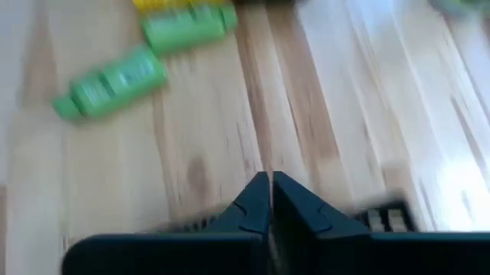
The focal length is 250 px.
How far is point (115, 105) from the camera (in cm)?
22.8
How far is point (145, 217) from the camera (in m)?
0.219
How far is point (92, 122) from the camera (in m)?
0.231
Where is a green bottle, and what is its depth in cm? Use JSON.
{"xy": [108, 88], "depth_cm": 21.8}
